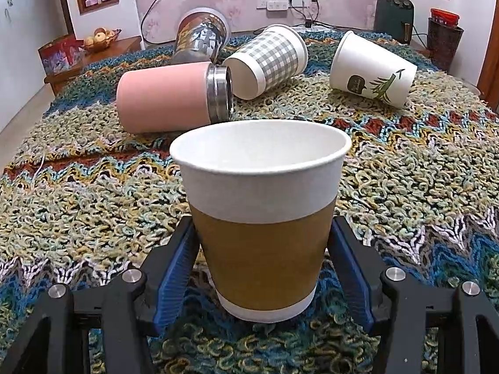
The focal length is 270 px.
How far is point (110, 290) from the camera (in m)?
0.06
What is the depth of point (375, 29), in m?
1.47
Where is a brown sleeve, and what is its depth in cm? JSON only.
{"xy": [263, 263], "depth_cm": 9.0}
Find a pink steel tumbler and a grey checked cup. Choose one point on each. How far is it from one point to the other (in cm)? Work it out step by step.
Pink steel tumbler: pixel (172, 101), depth ≈ 21.8 cm
Grey checked cup: pixel (267, 61), depth ≈ 26.6 cm
Gap in the image plane ≈ 9.5 cm
Depth gap = 26.6 − 21.8 = 4.8 cm
Straight-line distance = √(gap in the image plane² + depth gap²) = √(9.5² + 4.8²) = 10.6 cm
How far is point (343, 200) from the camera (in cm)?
18.1
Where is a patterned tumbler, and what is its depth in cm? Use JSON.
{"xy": [201, 35], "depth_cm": 32.0}
